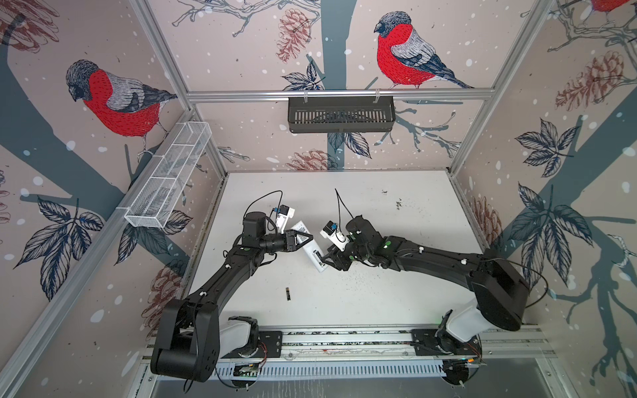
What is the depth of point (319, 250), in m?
0.81
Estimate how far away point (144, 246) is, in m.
0.76
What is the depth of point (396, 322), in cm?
78.9
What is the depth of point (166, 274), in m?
0.86
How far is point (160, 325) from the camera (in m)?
0.42
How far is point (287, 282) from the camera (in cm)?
88.4
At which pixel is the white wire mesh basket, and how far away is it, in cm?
(157, 202), 73.2 cm
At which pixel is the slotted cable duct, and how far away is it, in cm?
(266, 370), 71.1 cm
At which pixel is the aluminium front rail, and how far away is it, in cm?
(331, 344), 76.1 cm
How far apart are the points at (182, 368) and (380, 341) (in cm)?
57.2
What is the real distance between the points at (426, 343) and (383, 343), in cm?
12.9
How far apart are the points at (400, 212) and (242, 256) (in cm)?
72.0
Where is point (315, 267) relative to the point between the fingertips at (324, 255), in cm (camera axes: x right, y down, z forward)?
-3.3, 3.7, -1.4
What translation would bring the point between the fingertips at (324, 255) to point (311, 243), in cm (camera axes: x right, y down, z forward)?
-4.4, -4.5, -1.6
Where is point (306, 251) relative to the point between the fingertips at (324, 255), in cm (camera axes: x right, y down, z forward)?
-6.1, -1.9, -2.3
